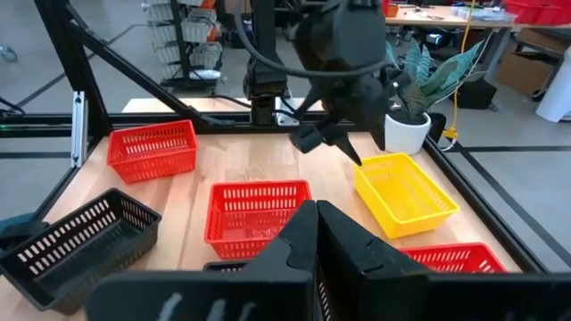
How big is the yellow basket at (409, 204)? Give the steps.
Actual size ≈ 14.8 cm
Edge pixels: (379, 156), (428, 229)
Size in the image = √((428 − 379)² + (229 − 156)²) = 88 px
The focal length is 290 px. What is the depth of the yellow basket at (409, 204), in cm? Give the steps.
Depth = focal length × actual size ÷ size in the image = 290 × 14.8 ÷ 88 = 48.8 cm
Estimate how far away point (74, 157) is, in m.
0.552
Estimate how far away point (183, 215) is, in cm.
46.6
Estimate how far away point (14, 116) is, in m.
0.635
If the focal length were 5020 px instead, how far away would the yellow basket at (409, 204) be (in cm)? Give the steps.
Depth = focal length × actual size ÷ size in the image = 5020 × 14.8 ÷ 88 = 844.3 cm
